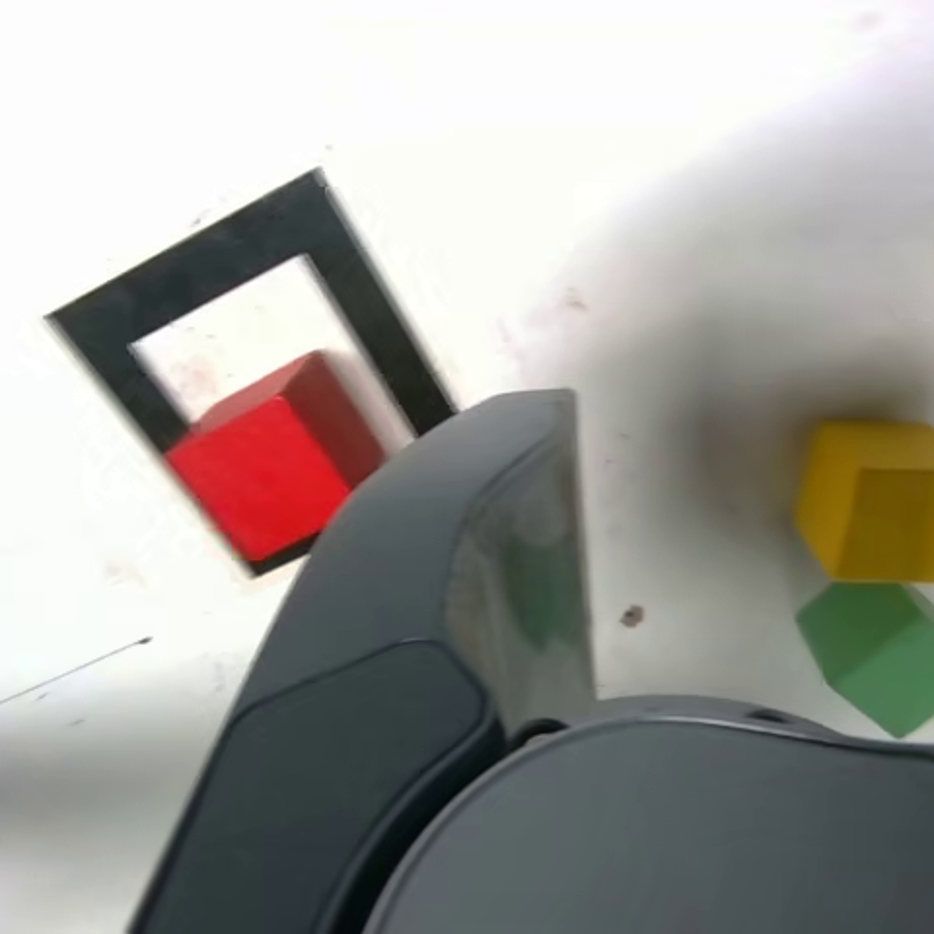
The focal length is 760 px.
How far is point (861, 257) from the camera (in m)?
0.23
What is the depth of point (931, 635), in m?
0.25
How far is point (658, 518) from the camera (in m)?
0.27
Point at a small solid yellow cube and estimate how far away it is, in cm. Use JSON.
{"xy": [892, 491], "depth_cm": 22.3}
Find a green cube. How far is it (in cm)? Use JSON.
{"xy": [888, 650], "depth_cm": 24.9}
